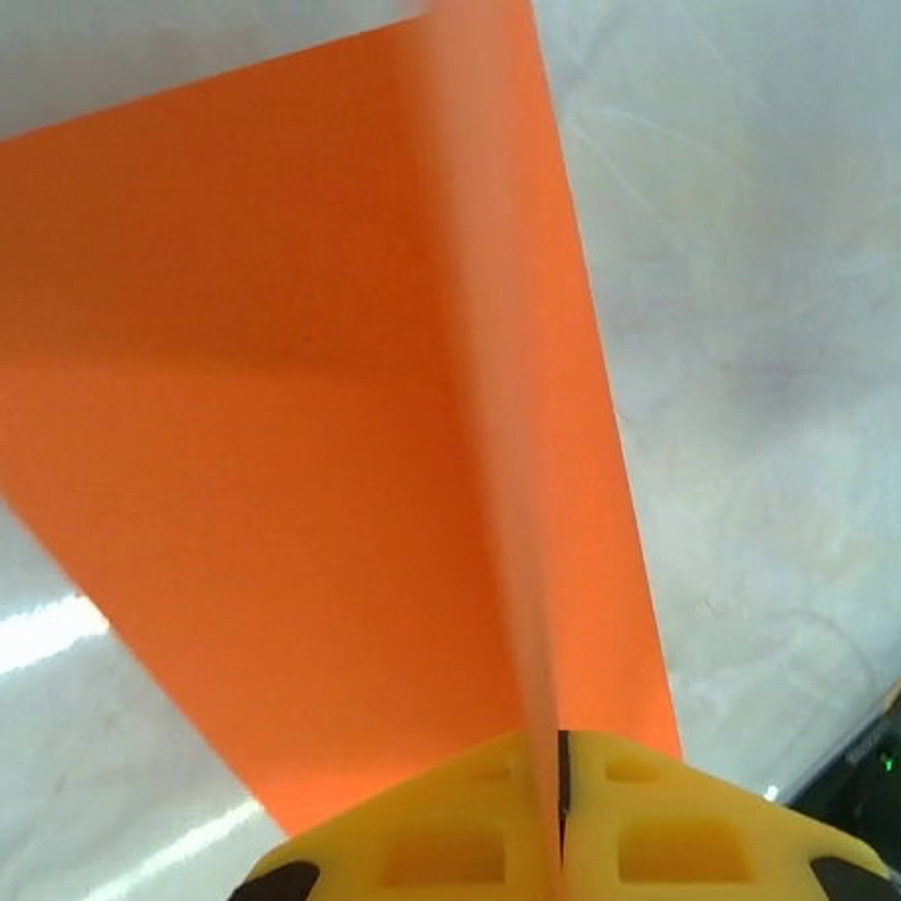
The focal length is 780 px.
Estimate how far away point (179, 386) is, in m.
0.127
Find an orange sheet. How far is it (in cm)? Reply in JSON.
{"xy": [268, 348], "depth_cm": 13.4}
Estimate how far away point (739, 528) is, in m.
0.271
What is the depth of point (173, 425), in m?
0.128
